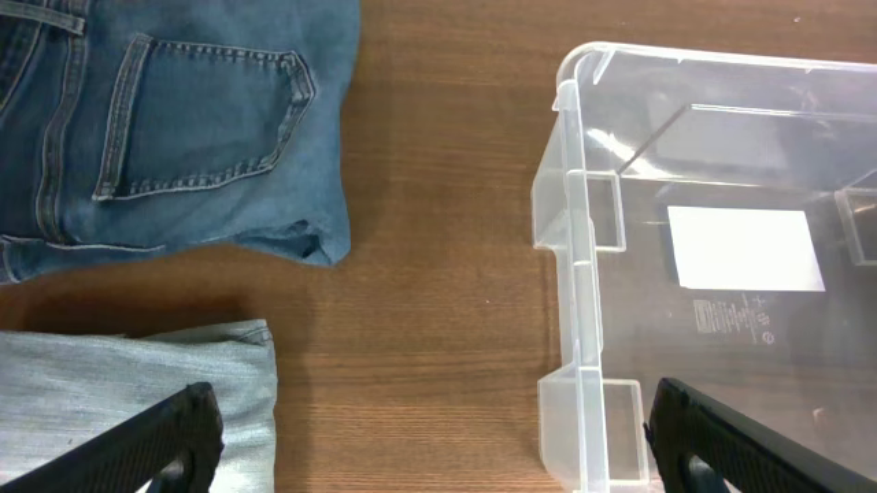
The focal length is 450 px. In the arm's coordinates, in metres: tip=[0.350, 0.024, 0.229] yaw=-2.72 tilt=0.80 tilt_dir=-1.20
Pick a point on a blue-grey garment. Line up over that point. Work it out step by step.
Blue-grey garment: at (171, 96)
Going straight down, the gripper lands at: (422, 404)
Error right in the image ≈ -0.199 m
Error up in the image ≈ 0.223 m
Image right, in the arm's axes = (cos(yaw), sin(yaw)) = (cos(-2.72), sin(-2.72)) = (-0.912, -0.409)
Image up, in the arm's axes = (-sin(yaw), cos(yaw)) = (0.409, -0.912)
Move = error right × image right + error up × image up = -0.199 × (-0.912, -0.409) + 0.223 × (0.409, -0.912) = (0.273, -0.122) m
New position = tip + move = (0.350, 0.024) + (0.273, -0.122) = (0.623, -0.098) m
Length of the move = √(0.273² + (-0.122)²) = 0.299 m
Already lined up (within 0.02 m)? 0.299 ≥ 0.02, so no
